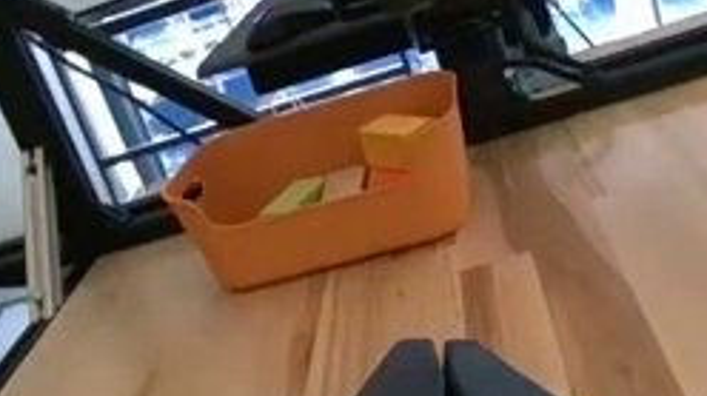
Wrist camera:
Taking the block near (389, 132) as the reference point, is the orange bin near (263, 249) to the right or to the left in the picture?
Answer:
Left
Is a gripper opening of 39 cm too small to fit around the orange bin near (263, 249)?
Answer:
No
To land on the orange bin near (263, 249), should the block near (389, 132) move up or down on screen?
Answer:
Down
